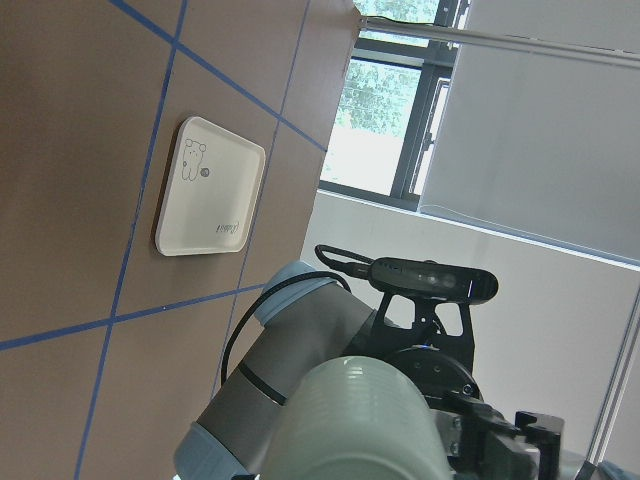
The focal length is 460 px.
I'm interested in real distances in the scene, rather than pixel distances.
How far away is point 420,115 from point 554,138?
692mm

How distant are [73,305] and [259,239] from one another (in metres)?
0.539

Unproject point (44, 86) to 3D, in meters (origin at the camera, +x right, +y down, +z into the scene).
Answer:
(-0.277, -0.156, 0.465)

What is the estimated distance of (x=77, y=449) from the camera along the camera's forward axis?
2.193 ft

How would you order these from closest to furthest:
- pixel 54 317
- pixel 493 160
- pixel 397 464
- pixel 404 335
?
pixel 397 464
pixel 404 335
pixel 54 317
pixel 493 160

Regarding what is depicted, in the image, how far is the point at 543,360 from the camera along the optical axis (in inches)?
87.44

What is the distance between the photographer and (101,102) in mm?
540

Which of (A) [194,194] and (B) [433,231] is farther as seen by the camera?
(B) [433,231]

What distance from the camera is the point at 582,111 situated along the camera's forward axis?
221.5 centimetres

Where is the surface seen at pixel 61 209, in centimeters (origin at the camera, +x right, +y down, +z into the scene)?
(-29.4, -3.7, 52.8)

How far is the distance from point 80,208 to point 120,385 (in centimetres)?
31.6

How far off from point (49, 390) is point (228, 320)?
48.1 centimetres

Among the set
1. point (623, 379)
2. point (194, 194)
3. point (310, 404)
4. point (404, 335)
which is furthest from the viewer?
point (623, 379)

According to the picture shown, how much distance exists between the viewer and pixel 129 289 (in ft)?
2.238

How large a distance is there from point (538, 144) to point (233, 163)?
1908mm

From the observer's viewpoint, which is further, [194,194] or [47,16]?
[194,194]

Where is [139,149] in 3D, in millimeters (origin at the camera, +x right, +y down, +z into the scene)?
(-242, -124, 622)

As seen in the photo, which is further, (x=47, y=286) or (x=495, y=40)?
(x=495, y=40)

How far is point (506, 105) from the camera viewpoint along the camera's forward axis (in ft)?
7.611

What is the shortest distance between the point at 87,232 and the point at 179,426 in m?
0.550

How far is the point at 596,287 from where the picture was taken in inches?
84.43

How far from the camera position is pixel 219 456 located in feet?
1.199

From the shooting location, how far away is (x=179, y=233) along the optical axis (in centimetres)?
76.0
